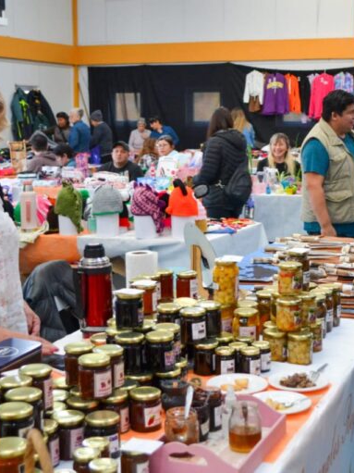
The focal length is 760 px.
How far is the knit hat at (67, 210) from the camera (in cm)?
480.1
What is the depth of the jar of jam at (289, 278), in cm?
231.6
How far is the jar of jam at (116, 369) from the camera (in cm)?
161.0
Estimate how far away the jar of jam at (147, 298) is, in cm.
207.0
